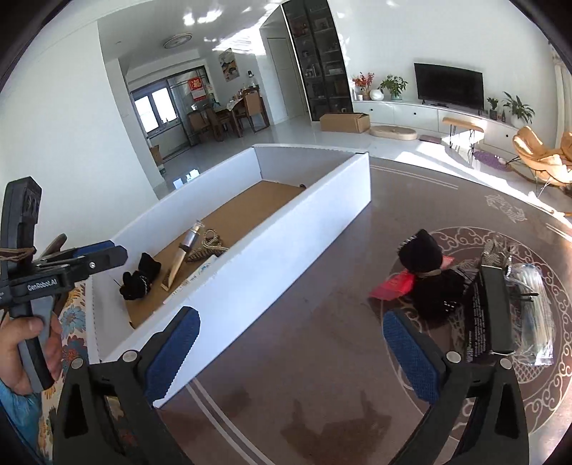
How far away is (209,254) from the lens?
0.36m

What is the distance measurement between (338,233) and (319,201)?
0.09m

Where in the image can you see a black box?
(489,311)

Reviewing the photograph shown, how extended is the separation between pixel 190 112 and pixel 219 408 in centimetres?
588.8

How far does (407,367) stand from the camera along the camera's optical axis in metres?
0.07

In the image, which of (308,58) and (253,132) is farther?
(253,132)

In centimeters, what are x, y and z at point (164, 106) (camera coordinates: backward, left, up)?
(-385.3, 298.8, 326.5)

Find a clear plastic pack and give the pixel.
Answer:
(532, 318)

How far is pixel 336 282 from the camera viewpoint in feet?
0.89

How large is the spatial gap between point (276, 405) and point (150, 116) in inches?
226.62

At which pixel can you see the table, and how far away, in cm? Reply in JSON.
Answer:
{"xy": [321, 376], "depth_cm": 18.7}

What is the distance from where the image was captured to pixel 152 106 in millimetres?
3641

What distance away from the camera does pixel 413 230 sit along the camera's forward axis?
0.30 m

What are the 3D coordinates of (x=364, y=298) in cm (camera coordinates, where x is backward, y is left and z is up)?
(-24.3, -8.8, -6.5)

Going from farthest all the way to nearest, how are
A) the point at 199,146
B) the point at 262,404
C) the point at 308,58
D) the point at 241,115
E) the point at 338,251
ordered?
the point at 199,146, the point at 241,115, the point at 308,58, the point at 338,251, the point at 262,404

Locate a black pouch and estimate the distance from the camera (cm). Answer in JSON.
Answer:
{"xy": [425, 257], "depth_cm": 19.5}

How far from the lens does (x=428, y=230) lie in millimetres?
296

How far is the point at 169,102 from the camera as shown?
3886 millimetres

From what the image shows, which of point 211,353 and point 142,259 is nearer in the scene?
point 211,353

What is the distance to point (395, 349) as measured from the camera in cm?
8.8

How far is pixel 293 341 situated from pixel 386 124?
3129 millimetres

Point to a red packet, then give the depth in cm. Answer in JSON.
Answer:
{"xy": [391, 284], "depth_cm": 23.0}
